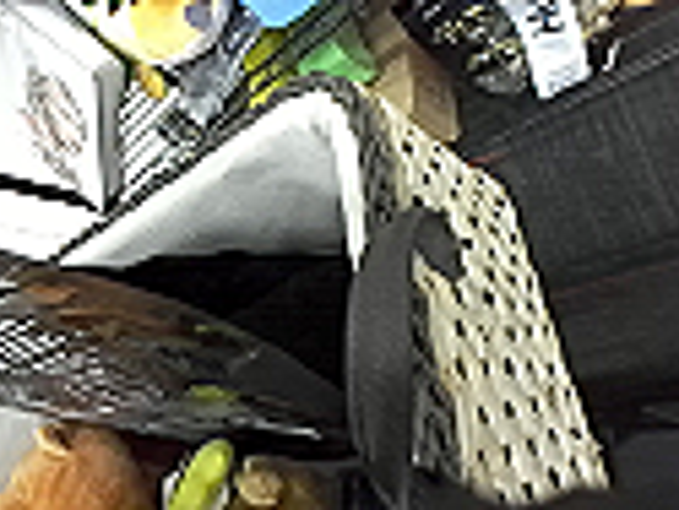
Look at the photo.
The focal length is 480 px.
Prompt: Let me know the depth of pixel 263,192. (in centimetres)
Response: 23.3

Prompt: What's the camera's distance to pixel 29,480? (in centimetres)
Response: 32.0

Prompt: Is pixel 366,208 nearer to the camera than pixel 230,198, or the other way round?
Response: pixel 366,208

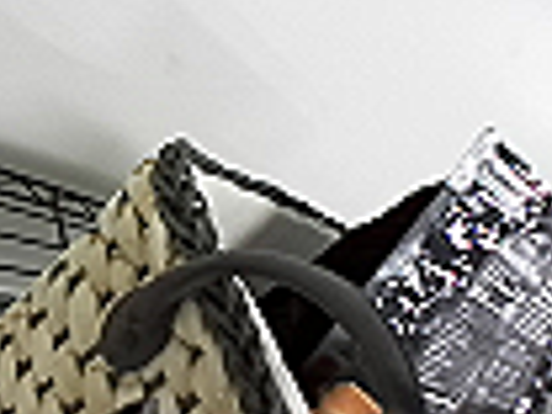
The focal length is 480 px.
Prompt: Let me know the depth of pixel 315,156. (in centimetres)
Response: 65.6

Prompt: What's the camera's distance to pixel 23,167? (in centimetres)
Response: 43.8

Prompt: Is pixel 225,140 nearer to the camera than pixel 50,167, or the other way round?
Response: pixel 50,167

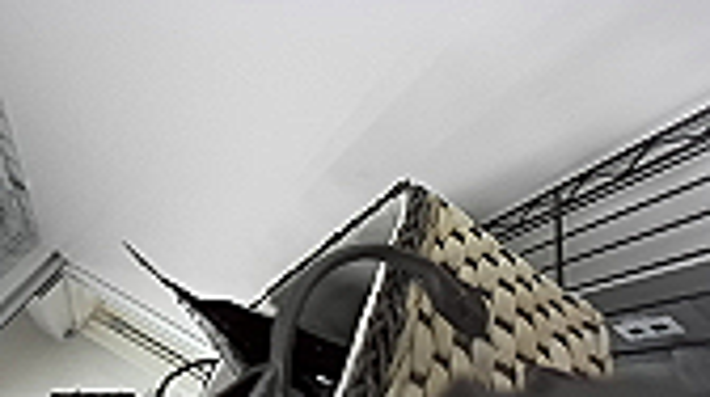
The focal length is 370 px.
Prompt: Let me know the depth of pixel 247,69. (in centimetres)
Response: 46.2

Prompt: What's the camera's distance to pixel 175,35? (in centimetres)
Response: 46.4

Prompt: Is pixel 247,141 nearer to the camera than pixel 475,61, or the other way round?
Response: pixel 475,61

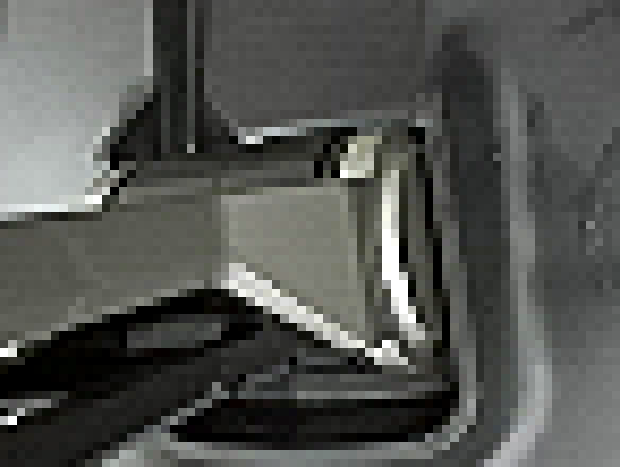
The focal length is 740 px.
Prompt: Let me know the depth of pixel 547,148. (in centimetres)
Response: 37.9

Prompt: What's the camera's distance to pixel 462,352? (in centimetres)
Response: 38.6

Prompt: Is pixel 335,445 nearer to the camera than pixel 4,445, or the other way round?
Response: pixel 4,445

